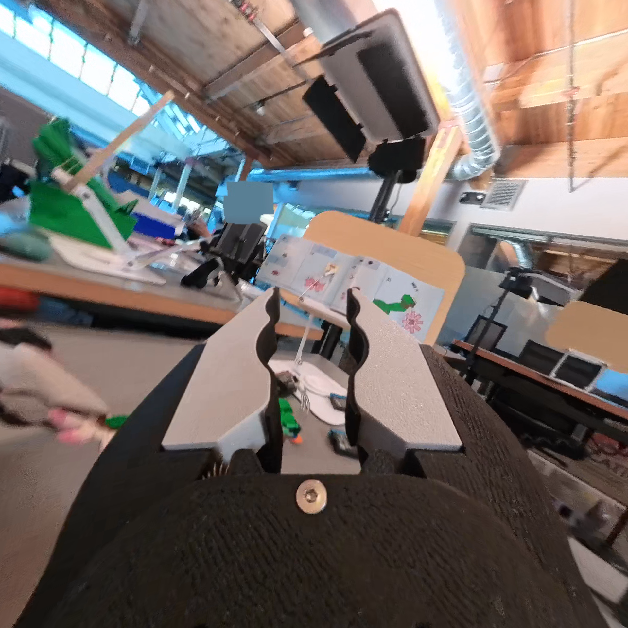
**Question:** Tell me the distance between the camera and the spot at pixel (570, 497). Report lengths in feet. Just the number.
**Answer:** 7.3

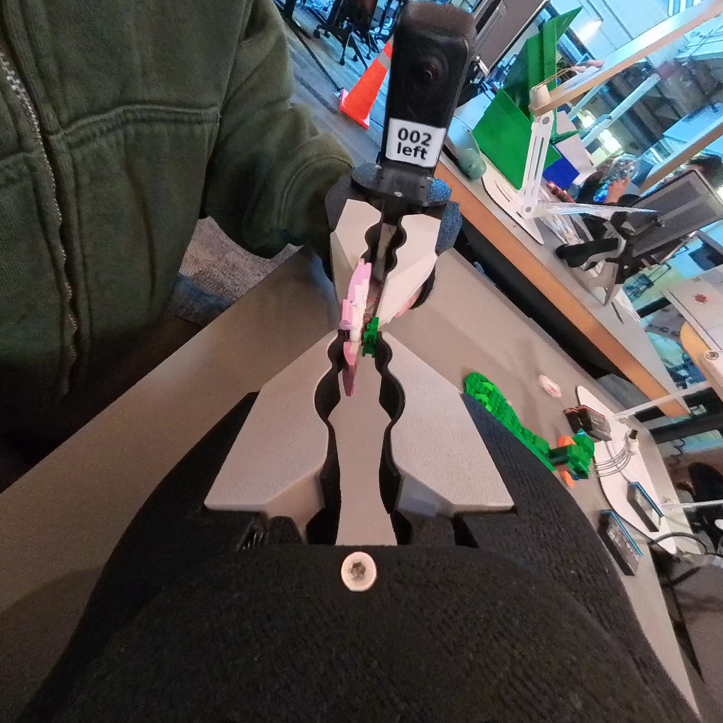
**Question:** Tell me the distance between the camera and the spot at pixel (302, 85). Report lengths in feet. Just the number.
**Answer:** 7.8

